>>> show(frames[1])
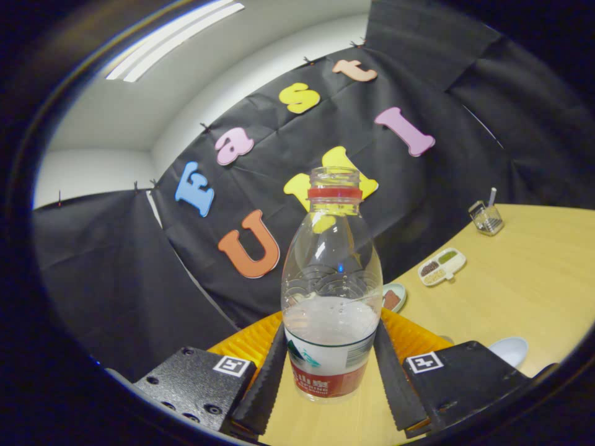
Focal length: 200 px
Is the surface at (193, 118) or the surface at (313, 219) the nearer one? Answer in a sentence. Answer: The surface at (313, 219) is closer.
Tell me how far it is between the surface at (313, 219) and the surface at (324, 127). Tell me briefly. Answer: Close to 0.889m.
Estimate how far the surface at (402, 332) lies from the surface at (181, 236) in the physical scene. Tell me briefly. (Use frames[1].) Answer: ~1.169m
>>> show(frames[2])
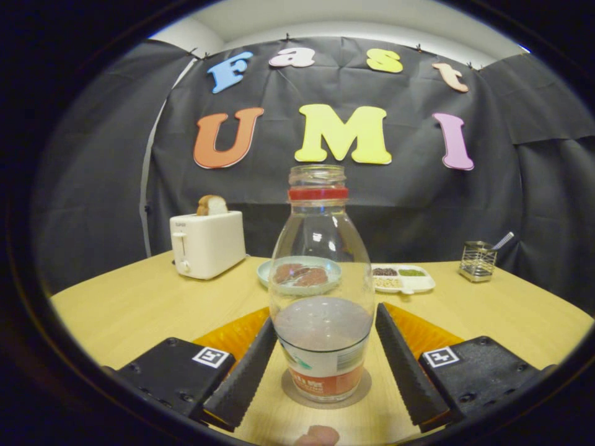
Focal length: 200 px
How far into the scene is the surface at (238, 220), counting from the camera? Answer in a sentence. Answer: That's 0.565m.
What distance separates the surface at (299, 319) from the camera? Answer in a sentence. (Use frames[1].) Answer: The surface at (299, 319) sits about 0.095m away.
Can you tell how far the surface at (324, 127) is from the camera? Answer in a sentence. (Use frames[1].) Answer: It's roughly 0.827m from the lens.
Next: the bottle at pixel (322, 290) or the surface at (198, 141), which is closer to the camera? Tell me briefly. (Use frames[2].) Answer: Going with the bottle at pixel (322, 290).
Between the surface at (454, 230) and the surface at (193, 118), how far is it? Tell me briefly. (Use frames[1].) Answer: About 1.742m, straight-line.
